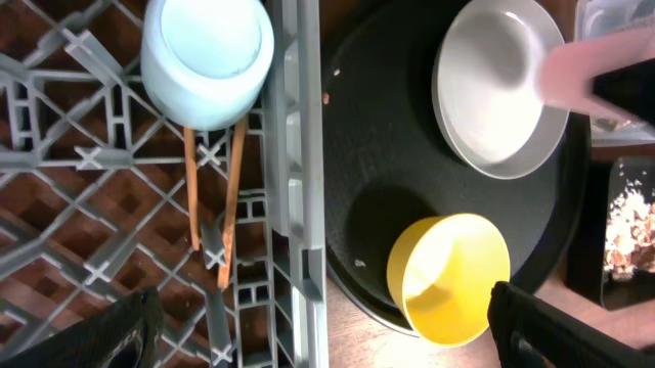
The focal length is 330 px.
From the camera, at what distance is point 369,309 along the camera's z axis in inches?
11.60

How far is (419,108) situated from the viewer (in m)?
0.323

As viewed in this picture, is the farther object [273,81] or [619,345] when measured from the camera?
[273,81]

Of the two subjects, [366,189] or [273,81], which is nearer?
[273,81]

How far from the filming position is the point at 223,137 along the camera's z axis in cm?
24.5

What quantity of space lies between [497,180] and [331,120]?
20.8 centimetres

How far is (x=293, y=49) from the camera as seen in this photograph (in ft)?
0.650

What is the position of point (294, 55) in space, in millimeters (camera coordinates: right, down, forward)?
(-20, -78, 200)

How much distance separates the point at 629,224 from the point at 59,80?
25.60 inches

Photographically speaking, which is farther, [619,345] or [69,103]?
[69,103]

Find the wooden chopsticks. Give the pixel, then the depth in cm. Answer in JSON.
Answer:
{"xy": [231, 196], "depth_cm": 24.2}

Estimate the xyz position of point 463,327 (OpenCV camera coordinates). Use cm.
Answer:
(12.7, 13.5, 31.1)

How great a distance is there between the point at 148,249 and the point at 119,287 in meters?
0.041

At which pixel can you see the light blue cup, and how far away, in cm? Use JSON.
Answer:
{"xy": [208, 56], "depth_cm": 15.1}

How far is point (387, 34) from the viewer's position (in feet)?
1.001

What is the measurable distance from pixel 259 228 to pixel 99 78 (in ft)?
0.486

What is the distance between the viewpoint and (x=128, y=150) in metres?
0.212

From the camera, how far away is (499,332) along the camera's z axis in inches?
3.57

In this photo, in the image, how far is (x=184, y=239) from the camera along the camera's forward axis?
255mm
